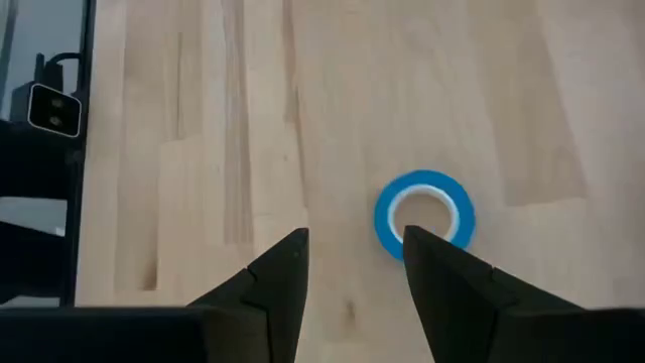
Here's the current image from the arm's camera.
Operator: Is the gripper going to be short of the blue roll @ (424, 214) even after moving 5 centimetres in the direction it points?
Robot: Yes
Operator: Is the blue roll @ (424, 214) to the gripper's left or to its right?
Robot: Right, judging by the image.
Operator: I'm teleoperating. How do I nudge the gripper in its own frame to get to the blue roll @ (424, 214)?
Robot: Go 6.0 centimetres to the right, 4.5 centimetres down and 11.1 centimetres forward.
